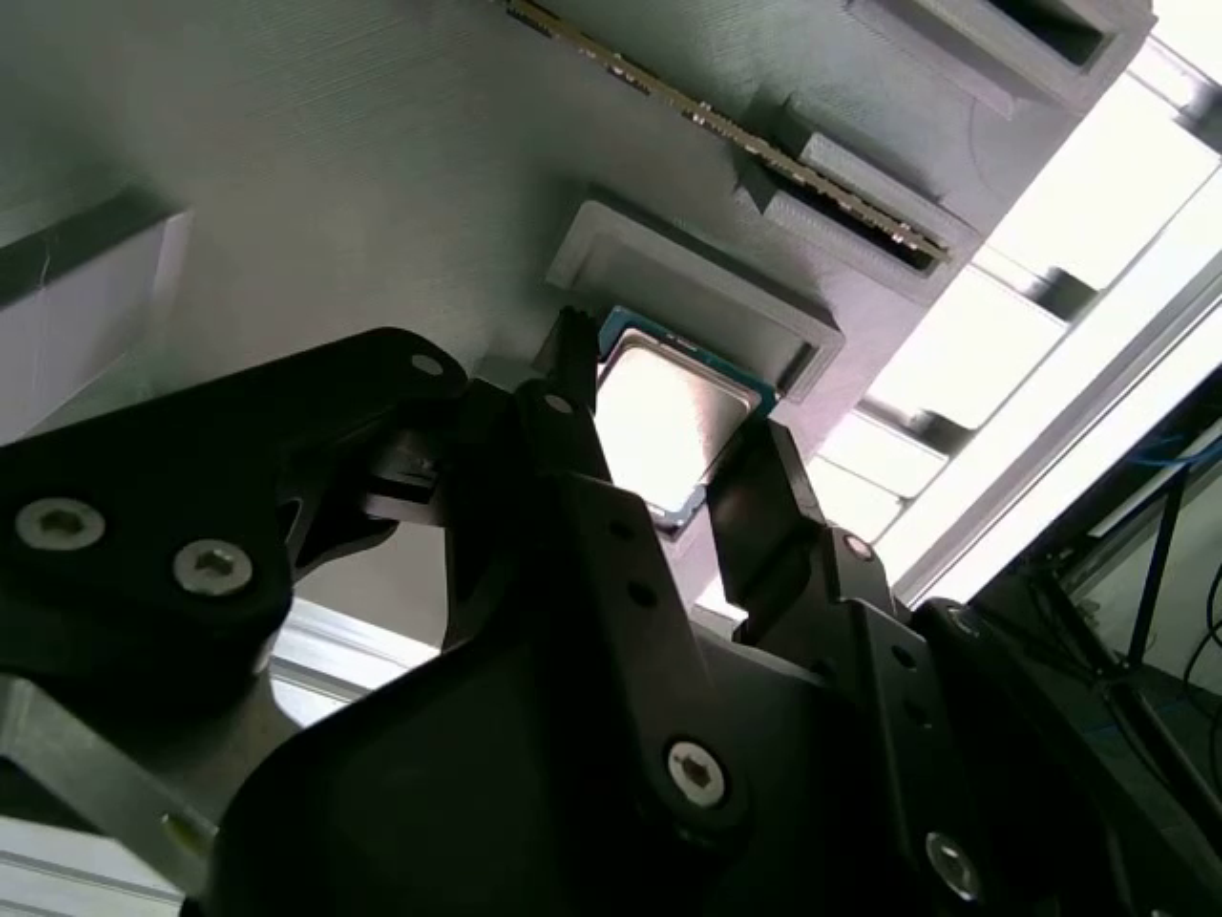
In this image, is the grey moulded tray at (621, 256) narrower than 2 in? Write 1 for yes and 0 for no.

1

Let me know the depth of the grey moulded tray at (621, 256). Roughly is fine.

About 14 cm from the camera.

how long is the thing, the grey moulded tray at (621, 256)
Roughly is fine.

It's 6 cm long.

